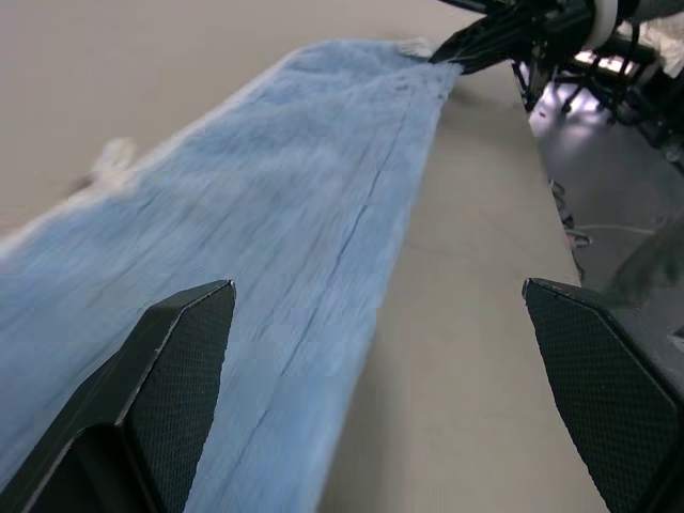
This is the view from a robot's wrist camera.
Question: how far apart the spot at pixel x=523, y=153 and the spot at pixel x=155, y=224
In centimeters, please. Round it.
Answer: About 23 centimetres.

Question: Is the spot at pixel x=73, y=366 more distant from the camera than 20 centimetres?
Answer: No.

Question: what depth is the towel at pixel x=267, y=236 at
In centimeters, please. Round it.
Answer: About 16 centimetres.

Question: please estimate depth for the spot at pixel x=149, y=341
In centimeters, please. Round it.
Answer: About 7 centimetres.

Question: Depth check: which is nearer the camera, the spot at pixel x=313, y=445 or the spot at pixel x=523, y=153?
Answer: The spot at pixel x=313, y=445.

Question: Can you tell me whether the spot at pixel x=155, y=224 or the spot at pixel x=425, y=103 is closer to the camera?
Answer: The spot at pixel x=155, y=224.

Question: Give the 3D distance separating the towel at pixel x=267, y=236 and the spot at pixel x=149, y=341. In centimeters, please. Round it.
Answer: About 9 centimetres.

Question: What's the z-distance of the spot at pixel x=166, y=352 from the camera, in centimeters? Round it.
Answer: About 7 centimetres.

